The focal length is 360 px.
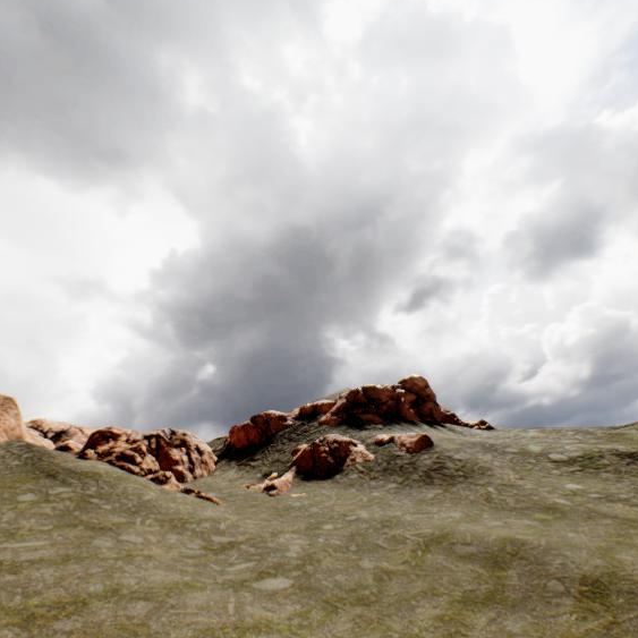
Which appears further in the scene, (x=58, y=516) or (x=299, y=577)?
(x=58, y=516)

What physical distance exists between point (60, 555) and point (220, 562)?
5.89 m

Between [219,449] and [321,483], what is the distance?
21.5 meters

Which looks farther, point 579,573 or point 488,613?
point 579,573

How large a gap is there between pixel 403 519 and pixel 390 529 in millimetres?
1612

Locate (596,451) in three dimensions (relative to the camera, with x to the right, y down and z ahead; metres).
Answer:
(21.79, 10.64, 29.49)

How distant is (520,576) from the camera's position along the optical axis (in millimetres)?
13633

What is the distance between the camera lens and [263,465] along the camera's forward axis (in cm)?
3627

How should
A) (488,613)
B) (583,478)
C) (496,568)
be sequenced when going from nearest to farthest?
1. (488,613)
2. (496,568)
3. (583,478)

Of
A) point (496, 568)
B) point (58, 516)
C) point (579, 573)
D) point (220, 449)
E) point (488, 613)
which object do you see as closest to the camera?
point (488, 613)

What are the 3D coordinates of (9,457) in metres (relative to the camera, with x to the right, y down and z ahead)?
(-20.72, 9.42, 23.65)

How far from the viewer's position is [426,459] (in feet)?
95.3

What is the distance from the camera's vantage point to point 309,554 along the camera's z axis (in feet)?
53.3

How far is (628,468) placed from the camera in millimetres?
26533

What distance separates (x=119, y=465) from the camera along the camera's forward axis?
86.1ft

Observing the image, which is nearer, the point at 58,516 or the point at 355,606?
the point at 355,606

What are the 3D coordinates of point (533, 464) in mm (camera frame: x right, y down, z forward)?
(16204, 11217, 28298)

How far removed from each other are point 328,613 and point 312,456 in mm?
20954

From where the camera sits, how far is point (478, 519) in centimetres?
1937

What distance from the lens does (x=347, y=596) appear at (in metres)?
12.9

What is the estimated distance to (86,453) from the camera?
2608 cm

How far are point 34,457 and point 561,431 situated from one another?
5216 centimetres

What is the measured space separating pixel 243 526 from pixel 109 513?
21.8 feet
